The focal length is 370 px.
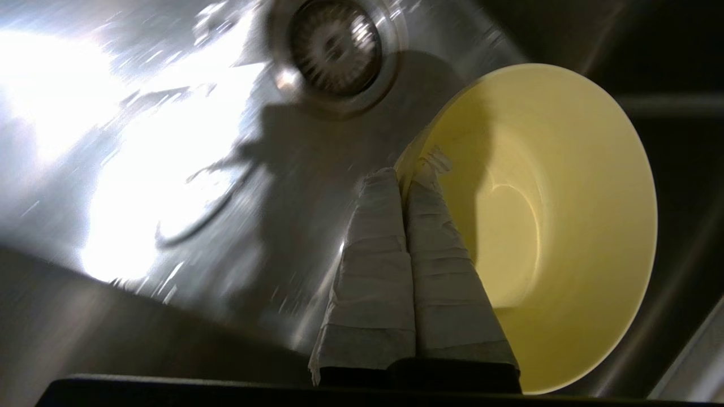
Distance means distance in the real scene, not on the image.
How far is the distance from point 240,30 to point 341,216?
0.187 metres

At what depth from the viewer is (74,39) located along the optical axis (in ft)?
0.878

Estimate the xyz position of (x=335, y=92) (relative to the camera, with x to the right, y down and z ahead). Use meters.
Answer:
(-0.025, -0.102, 0.332)

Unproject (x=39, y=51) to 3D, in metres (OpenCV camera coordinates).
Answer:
(-0.235, -0.111, 0.263)

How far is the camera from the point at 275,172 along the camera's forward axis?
1.103 feet

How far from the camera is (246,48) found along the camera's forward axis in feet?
1.000

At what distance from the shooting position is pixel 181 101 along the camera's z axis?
30.1cm

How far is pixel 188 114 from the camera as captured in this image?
0.305 meters

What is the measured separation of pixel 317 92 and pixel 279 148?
6.1cm

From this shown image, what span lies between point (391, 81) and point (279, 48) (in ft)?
0.343

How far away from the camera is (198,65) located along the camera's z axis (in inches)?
11.72

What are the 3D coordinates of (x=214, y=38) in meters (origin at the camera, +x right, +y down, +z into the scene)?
(-0.121, -0.135, 0.296)

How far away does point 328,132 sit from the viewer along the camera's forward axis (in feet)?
1.115

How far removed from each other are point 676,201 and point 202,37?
391mm

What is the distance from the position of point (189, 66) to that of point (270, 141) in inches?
3.41

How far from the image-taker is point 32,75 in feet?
0.870

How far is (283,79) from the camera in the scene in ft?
1.046

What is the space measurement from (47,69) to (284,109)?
0.173 metres
